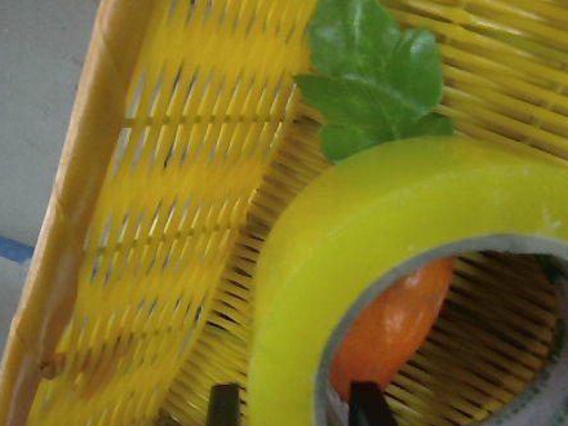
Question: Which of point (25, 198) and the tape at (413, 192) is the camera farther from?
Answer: Point (25, 198)

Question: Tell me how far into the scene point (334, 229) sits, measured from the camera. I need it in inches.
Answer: 5.0 in

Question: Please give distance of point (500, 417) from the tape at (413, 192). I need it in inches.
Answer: 4.1 in

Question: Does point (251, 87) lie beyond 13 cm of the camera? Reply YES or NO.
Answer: YES

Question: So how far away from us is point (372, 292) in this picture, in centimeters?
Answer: 13.2 cm

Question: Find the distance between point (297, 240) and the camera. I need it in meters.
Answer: 0.139 m

